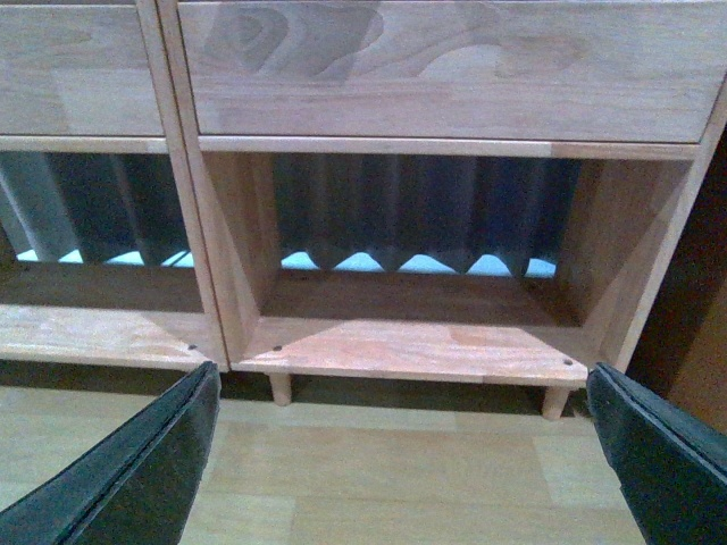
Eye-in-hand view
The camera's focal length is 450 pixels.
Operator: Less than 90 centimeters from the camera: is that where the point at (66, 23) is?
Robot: yes
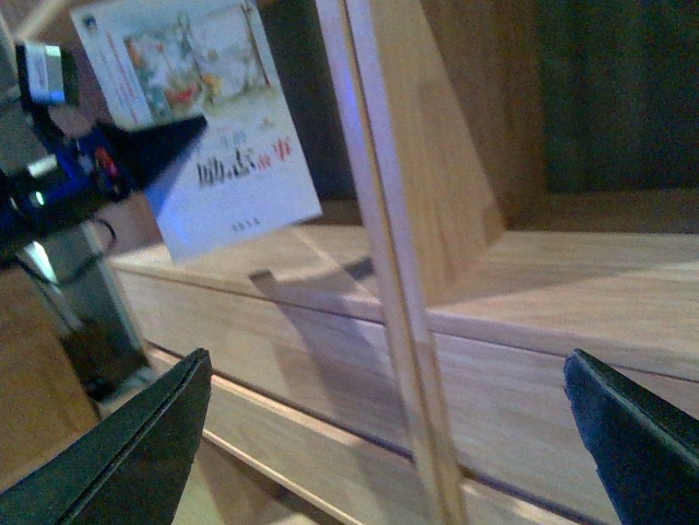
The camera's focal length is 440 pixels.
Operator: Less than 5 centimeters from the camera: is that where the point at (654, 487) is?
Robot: no
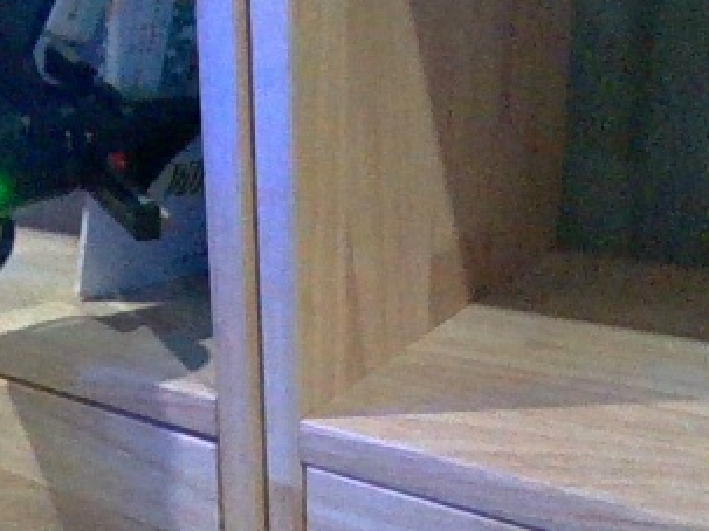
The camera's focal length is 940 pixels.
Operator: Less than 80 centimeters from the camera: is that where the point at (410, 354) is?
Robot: yes
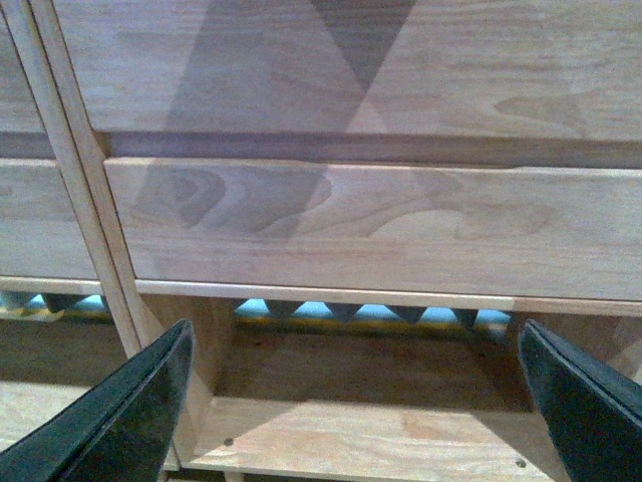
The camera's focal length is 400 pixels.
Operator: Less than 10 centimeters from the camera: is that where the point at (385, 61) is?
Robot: no
